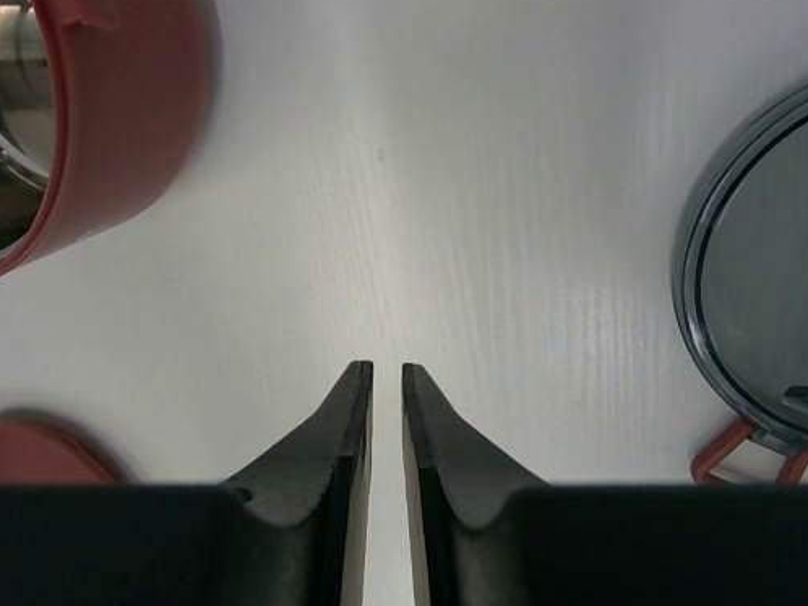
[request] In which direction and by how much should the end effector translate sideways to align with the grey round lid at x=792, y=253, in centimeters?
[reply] Right by 14.1cm
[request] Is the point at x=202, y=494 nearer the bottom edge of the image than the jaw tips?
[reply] Yes
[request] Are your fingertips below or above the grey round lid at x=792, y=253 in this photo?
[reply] Below
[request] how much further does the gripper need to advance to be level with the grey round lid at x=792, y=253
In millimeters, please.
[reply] 70mm
